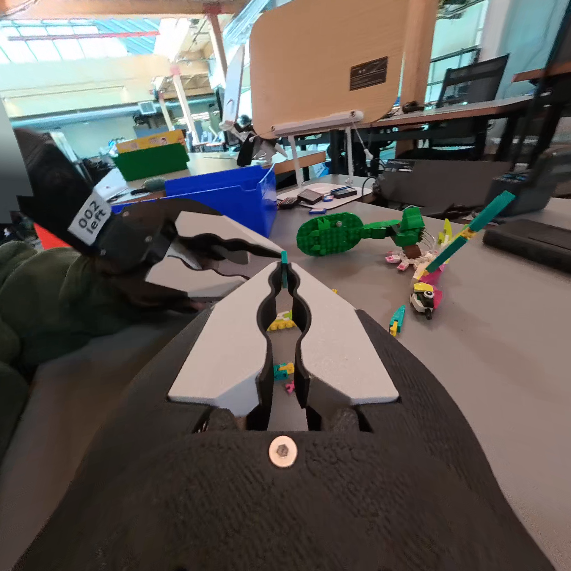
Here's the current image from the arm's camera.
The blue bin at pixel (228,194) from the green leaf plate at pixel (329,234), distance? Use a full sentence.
Measured in 3D, the distance from the blue bin at pixel (228,194) to the green leaf plate at pixel (329,234) is 18.3cm.

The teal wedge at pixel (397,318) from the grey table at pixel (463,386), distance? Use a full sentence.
Measured in 3D, the distance from the teal wedge at pixel (397,318) to the grey table at pixel (463,386) is 7.1cm.

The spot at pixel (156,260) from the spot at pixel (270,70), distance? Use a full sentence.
Measured in 3D, the distance from the spot at pixel (156,260) to the spot at pixel (270,70) is 59.0cm.

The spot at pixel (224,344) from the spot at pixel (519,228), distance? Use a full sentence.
Measured in 3D, the distance from the spot at pixel (224,344) to the spot at pixel (519,228) is 38.6cm.

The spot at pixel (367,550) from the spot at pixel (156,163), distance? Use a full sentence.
Measured in 3D, the distance from the spot at pixel (367,550) to the spot at pixel (156,163) is 125.5cm.

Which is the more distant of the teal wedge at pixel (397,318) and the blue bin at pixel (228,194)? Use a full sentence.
Between the teal wedge at pixel (397,318) and the blue bin at pixel (228,194), the one lying at greater depth is the blue bin.

